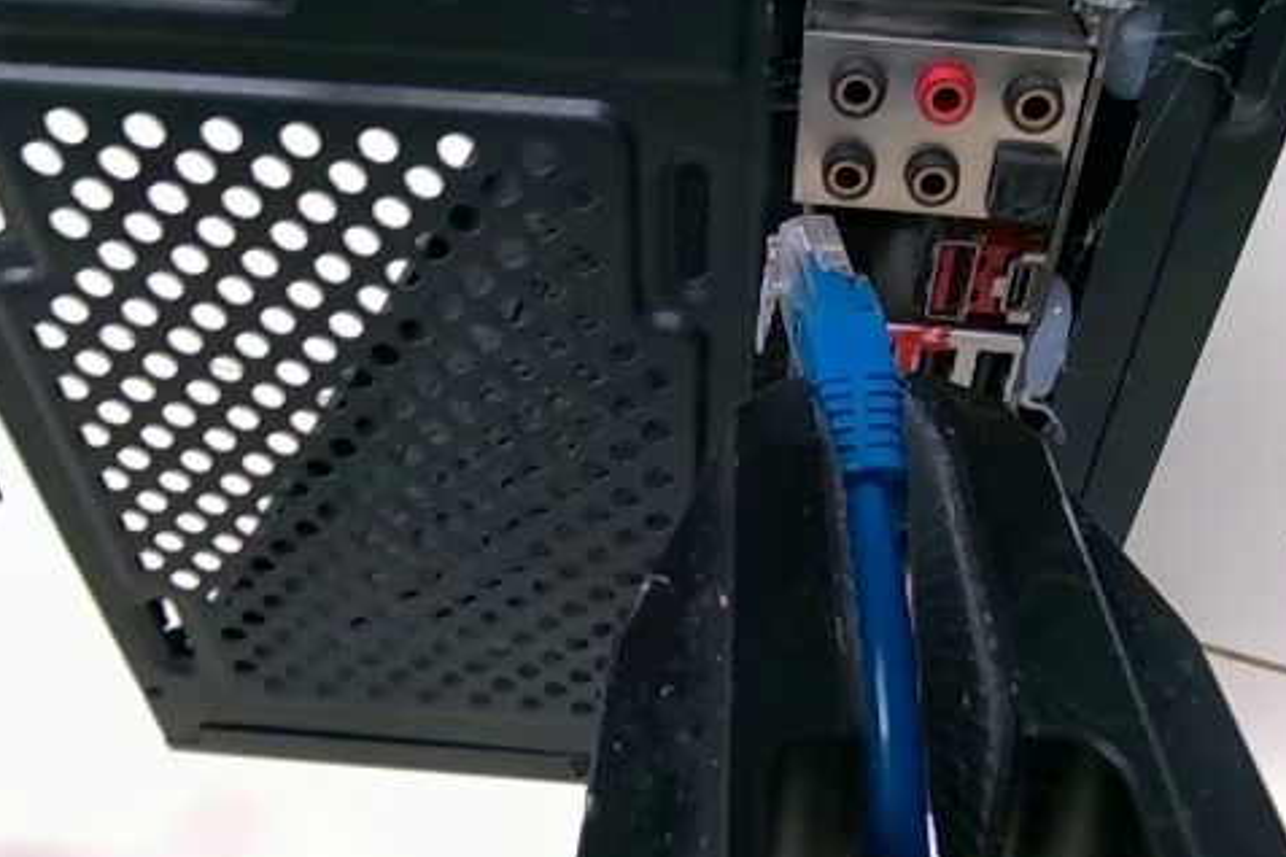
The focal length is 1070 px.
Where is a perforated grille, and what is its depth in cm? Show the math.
Position in the image: (373, 402)
Endpoints: (60, 394), (693, 420)
Size in the image = √((693 − 60)² + (420 − 394)²) = 634 px
True size ≈ 10.1 cm
Distance from the camera = focal length × true size / size in the image = 1070 × 10.1 / 634 = 17.0 cm
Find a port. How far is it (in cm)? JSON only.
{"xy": [942, 87], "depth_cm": 13.2}
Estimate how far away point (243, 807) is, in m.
0.227
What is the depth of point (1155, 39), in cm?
12.7
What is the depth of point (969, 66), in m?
0.133
